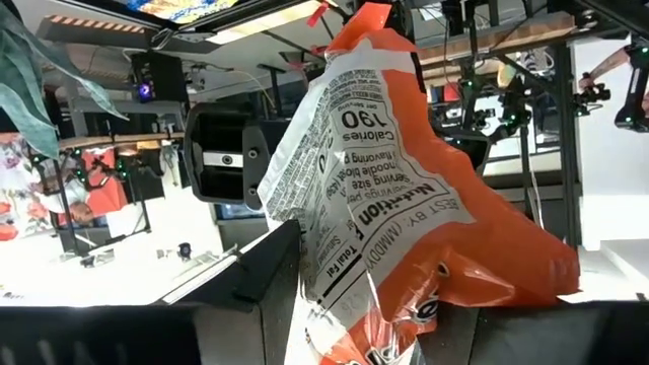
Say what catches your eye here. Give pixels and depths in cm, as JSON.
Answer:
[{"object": "packet", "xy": [406, 204], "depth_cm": 8.0}]

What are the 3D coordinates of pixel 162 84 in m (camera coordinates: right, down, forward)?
(-1.531, -0.913, 3.154)

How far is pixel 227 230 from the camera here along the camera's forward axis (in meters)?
5.12

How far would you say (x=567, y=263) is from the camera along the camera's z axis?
0.07 meters

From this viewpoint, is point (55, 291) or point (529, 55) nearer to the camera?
point (529, 55)

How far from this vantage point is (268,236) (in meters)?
0.09

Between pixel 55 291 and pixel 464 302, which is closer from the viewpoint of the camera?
pixel 464 302

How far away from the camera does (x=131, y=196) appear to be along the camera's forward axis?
3958mm

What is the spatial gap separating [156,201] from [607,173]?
16.097 ft

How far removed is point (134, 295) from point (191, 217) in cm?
122.4

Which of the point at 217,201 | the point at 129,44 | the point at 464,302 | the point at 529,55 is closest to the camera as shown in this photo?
the point at 464,302

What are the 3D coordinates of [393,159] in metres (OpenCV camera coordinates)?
(0.019, -0.005, 0.088)

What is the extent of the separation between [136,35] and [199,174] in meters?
3.09

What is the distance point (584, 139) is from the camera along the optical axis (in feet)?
9.42

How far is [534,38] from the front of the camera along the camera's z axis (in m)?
1.25

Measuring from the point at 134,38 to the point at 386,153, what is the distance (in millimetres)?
3274

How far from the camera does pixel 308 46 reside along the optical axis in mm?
3766

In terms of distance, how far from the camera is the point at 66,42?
2.56 meters
